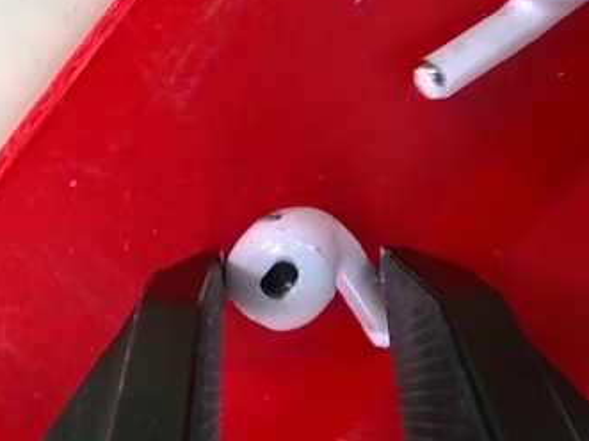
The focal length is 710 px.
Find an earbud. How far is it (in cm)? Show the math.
Location: (289, 264)
Edges: (304, 323), (322, 211)
Size in pixels = √((322 - 304)² + (323 - 211)²) = 113 px
Real size ≈ 1.7 cm
Distance = focal length × real size / size in pixels = 710 × 1.7 / 113 = 10.7 cm
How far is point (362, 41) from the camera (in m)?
0.103
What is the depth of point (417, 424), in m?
0.081
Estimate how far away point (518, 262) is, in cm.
11.3
